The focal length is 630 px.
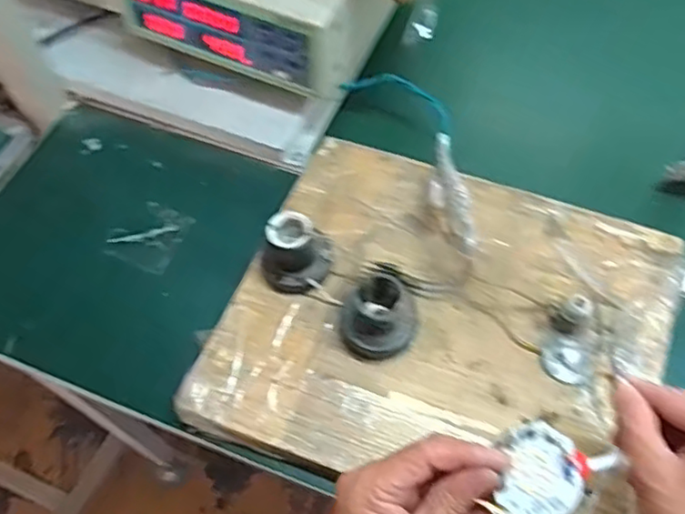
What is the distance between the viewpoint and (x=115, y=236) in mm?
552

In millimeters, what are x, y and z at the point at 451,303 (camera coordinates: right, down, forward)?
(86, 36, 485)

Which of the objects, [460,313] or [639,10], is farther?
[639,10]

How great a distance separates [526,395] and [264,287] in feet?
0.714

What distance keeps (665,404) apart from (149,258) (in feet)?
1.346

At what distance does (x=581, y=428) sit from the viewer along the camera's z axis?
0.438 meters

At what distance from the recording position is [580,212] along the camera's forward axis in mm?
530

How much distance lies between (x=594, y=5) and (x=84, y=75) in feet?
3.249

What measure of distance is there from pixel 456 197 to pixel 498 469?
241 mm

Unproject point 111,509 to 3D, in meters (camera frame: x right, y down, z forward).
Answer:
(-0.413, 0.454, 1.130)

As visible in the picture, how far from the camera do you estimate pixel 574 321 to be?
46.2cm

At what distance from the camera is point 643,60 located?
1.188m

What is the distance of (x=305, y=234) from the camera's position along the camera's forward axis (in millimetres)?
476

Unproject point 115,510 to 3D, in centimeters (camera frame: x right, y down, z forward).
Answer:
(-40.6, 45.6, 112.9)

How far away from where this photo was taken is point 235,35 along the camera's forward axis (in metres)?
0.554

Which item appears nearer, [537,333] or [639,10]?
[537,333]

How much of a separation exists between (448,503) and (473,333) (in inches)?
6.39

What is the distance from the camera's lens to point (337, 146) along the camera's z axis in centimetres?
58.4

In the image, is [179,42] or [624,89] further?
[624,89]

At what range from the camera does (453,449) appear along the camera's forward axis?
338 mm

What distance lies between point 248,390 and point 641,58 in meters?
1.082

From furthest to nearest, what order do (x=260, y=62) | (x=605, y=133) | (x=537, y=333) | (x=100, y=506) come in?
(x=605, y=133)
(x=100, y=506)
(x=260, y=62)
(x=537, y=333)

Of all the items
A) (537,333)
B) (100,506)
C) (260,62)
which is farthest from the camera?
(100,506)
